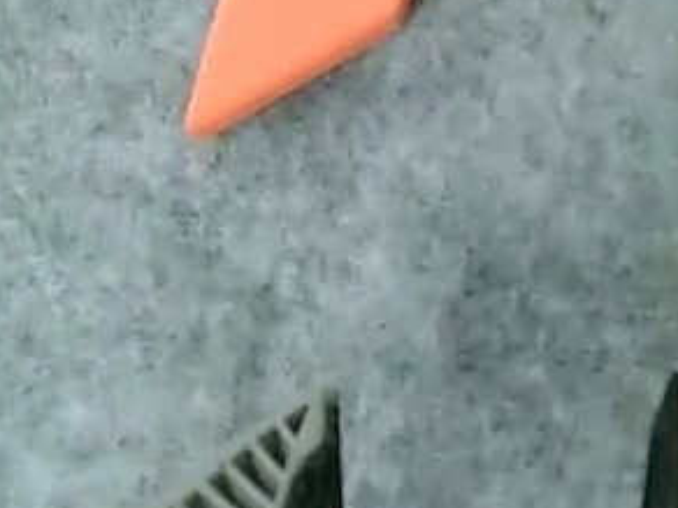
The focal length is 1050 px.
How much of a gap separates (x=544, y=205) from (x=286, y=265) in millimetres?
38

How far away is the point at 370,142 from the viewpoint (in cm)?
14.9

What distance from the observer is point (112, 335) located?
0.157 m

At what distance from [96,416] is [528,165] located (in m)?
0.073

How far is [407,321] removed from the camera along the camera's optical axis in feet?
0.485

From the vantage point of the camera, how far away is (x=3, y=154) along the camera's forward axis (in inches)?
6.35

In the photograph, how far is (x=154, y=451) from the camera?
156 mm

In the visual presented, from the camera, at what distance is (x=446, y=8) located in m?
0.147

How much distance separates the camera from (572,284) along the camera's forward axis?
14.3cm

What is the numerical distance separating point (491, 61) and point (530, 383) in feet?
0.149

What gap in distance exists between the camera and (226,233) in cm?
15.4

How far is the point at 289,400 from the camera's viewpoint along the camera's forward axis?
152 millimetres

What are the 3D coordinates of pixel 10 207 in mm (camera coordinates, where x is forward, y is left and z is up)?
(161, 48, 7)

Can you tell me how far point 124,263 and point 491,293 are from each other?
0.176 ft

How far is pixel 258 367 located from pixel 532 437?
4.0 centimetres

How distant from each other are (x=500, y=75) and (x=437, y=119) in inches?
0.42

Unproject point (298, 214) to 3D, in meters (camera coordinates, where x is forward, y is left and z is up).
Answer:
(0.151, 0.006, 0.006)

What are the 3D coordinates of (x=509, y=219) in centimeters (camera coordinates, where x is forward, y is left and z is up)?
(14.5, -2.4, 0.5)
